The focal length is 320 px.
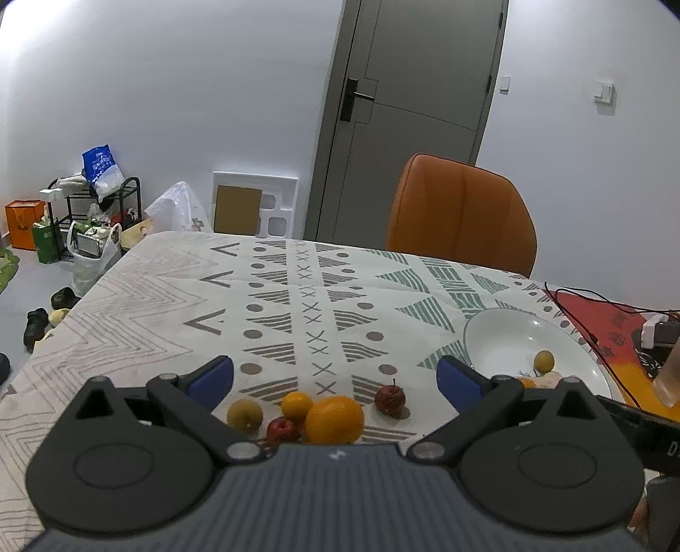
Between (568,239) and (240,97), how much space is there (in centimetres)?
161.4

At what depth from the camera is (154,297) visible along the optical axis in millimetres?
318

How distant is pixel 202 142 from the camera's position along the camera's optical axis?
4.738 feet

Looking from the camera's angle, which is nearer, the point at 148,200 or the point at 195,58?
the point at 195,58

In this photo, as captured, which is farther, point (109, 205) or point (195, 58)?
point (109, 205)

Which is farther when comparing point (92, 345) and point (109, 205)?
point (109, 205)

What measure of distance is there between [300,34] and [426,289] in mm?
1496

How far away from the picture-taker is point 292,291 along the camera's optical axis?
0.38 m

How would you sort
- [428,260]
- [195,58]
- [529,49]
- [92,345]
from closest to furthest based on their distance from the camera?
[92,345] < [428,260] < [529,49] < [195,58]

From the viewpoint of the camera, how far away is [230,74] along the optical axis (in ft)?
4.20

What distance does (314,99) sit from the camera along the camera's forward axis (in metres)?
1.40

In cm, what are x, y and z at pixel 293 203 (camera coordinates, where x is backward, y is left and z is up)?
(-165.2, 23.0, 42.9)

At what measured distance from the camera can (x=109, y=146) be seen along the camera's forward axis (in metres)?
1.35

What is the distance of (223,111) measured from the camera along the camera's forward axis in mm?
1375

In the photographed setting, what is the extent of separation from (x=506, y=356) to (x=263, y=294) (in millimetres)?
298

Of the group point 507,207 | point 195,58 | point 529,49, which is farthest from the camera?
point 195,58

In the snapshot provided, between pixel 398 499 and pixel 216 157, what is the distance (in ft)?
5.71

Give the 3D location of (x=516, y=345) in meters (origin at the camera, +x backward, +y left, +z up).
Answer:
(-0.343, -0.224, -0.078)

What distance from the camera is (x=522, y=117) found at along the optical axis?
1.17m

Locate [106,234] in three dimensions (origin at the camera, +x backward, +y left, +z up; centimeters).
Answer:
(-125.1, 114.6, 24.5)

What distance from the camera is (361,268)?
0.46 metres

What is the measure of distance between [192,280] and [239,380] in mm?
173

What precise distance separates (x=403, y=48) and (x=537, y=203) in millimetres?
1019
